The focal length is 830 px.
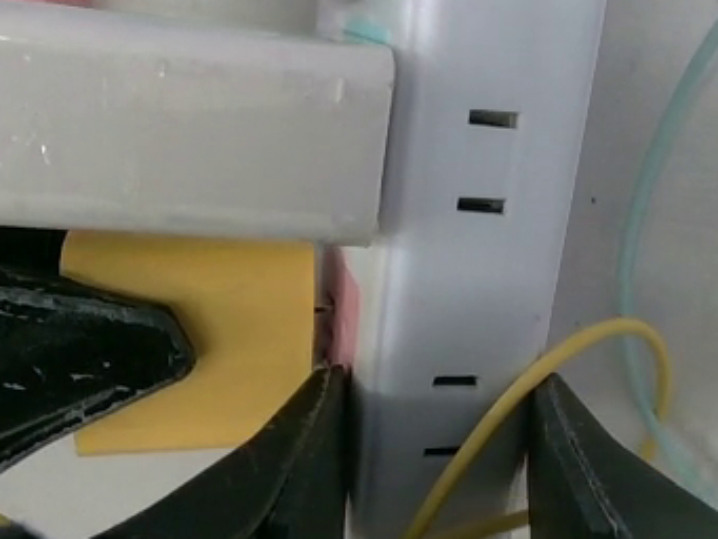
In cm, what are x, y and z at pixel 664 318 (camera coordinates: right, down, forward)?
(7.0, 1.1, 18.4)

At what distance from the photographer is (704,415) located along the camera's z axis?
184 mm

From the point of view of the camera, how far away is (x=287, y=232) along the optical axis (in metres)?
0.119

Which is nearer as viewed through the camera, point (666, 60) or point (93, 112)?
point (93, 112)

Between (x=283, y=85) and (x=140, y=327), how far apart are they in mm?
49

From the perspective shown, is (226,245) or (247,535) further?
(226,245)

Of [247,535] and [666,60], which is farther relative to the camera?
[666,60]

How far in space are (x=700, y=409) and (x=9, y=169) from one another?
0.494 ft

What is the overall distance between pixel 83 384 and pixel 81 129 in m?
0.047

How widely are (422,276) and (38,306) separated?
5.9 centimetres

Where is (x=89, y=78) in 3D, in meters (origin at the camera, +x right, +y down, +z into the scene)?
(-0.034, -0.024, 0.110)

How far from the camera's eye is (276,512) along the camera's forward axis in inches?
3.36

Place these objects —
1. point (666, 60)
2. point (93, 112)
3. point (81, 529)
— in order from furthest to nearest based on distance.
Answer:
point (81, 529) → point (666, 60) → point (93, 112)

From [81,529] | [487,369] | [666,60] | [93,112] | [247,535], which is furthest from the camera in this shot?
[81,529]

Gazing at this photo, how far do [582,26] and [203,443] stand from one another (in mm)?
96

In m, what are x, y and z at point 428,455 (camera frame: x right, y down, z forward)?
(0.011, 0.030, 0.134)

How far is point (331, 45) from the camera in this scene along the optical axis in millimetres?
115

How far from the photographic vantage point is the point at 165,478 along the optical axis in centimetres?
28.0

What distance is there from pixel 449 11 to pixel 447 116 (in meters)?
0.014

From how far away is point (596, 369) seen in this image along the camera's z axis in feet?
0.640

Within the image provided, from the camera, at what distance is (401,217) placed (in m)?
0.123

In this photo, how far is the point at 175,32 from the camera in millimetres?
112

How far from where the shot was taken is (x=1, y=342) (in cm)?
13.4
